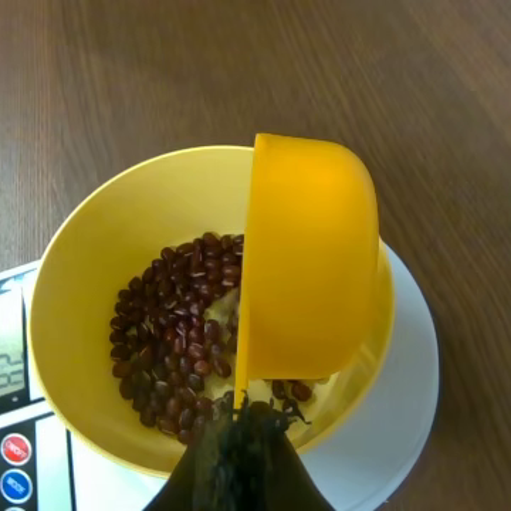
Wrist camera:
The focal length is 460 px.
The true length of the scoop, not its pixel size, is 56 mm.
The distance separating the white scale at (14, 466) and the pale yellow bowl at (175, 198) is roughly 127 mm.
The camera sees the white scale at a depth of 186 mm.
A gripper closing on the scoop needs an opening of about 29 mm.
